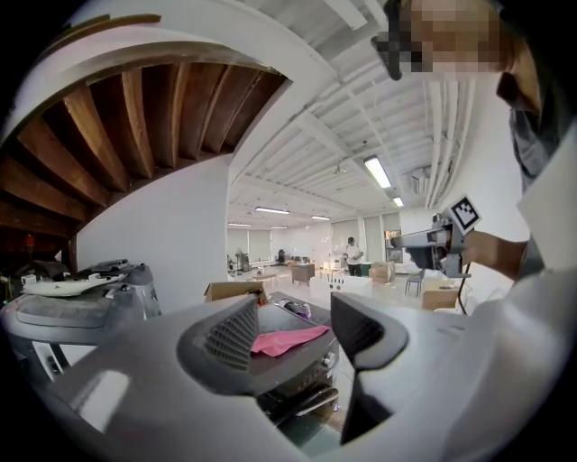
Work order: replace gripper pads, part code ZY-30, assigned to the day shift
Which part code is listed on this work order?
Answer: ZY-30
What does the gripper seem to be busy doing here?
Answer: Handling or reaching for something pink
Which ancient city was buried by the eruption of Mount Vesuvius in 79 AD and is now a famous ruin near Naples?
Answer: The city was Pompeii.
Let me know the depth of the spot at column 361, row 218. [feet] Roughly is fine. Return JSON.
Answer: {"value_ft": 16}
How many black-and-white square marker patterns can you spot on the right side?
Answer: One
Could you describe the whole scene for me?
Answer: This is a wide fisheye view of a bright, white-walled room with exposed ceiling beams and long lights. Dark gripper jaws are in the foreground with something pink between them, and exposed wooden beams arch overhead on the left. Farther back there are tables, boxes and a person standing.
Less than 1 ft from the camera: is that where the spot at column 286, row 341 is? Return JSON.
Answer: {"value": false}
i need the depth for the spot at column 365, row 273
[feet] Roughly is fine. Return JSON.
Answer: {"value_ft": 15}
